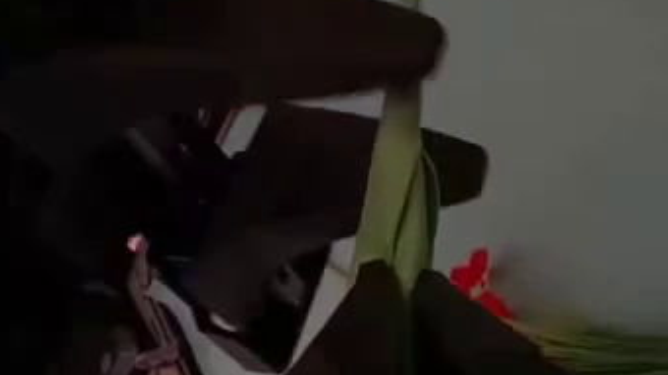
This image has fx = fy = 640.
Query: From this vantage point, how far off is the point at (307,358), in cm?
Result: 7.2
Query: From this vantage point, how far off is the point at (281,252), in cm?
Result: 15.8
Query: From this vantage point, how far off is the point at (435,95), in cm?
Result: 48.9
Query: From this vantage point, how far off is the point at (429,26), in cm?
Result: 10.5
